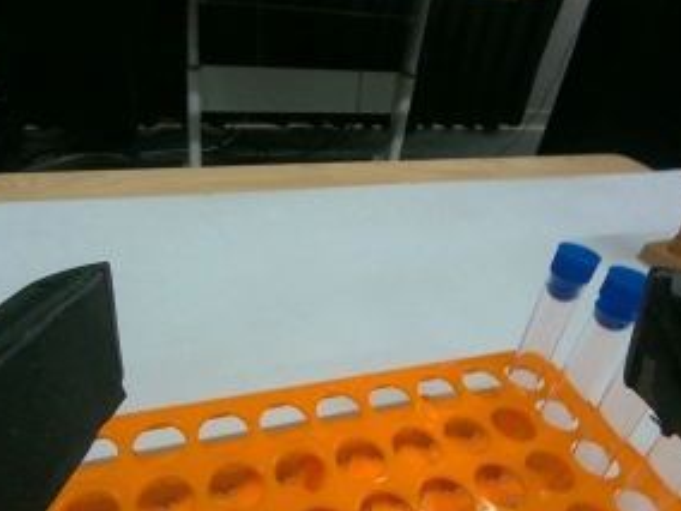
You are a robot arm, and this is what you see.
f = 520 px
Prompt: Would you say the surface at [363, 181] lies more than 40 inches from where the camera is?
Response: No

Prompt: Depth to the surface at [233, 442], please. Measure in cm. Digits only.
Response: 18.4

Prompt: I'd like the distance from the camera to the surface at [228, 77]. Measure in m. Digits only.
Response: 1.696

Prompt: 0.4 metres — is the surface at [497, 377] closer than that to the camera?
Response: Yes

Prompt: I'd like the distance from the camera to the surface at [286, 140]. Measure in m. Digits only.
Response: 2.230

